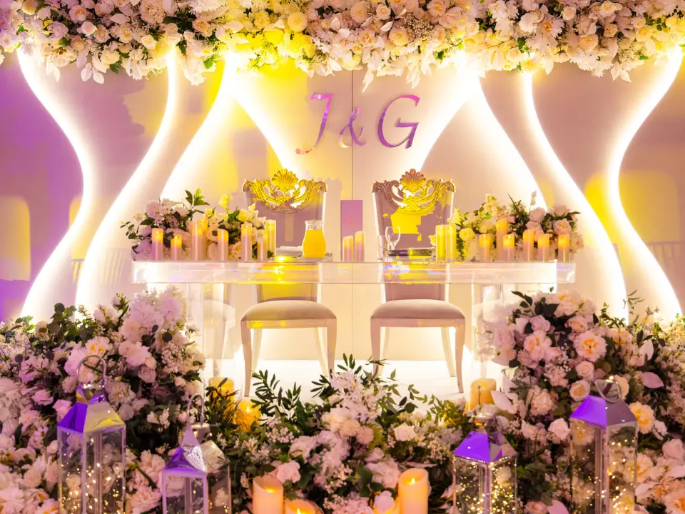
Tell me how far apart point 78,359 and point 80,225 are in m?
2.84

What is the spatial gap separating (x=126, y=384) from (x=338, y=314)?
2.78 metres

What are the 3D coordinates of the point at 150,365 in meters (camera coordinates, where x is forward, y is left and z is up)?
(2.07, 0.56, -0.32)

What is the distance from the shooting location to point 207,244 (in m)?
3.07

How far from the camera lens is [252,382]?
3647 mm

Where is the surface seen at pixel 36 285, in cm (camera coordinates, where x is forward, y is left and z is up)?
(464, 201, -19)

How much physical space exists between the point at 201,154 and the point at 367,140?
43.9 inches

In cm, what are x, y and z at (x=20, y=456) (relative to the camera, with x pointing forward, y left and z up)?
(191, 87, -54)

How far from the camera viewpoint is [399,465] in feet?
6.10

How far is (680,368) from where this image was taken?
2.29 meters

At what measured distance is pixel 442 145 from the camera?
4690 millimetres

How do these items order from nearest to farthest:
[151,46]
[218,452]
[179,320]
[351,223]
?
[218,452] → [179,320] → [351,223] → [151,46]

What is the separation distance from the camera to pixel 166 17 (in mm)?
4238

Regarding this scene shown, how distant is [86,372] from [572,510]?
1.35 metres

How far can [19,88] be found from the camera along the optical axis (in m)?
4.58

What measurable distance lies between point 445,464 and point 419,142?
310cm

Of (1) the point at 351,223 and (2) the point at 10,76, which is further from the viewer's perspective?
(2) the point at 10,76

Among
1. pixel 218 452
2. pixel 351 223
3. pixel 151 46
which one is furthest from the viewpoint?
pixel 151 46

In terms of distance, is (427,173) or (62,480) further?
(427,173)

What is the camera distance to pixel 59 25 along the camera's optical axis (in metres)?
4.17

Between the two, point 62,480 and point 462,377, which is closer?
point 62,480

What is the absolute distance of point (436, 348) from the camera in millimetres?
4746

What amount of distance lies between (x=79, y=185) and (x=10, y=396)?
2755 mm
